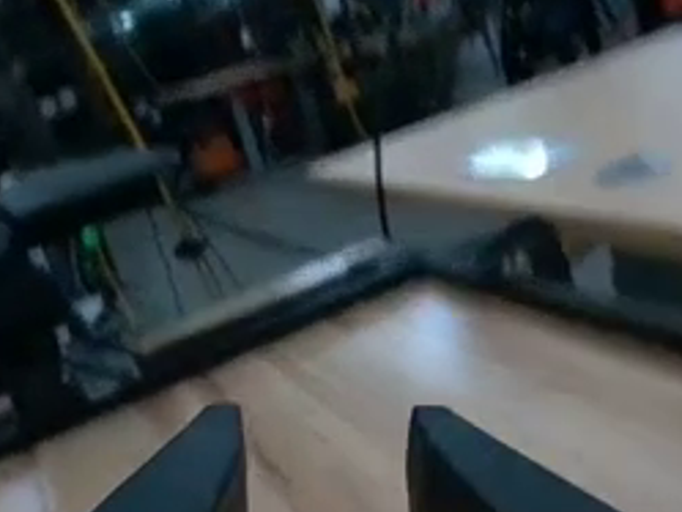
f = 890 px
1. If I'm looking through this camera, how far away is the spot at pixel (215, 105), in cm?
Maybe 513.9 cm.
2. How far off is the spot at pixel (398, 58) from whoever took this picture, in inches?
Around 194.5 in.
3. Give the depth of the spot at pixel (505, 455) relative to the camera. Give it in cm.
Looks like 9.2 cm.
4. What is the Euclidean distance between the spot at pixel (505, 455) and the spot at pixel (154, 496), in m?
Looks like 0.037 m.
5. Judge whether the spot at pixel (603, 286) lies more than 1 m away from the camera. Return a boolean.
false
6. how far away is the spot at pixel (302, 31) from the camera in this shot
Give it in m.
5.177 m or so.
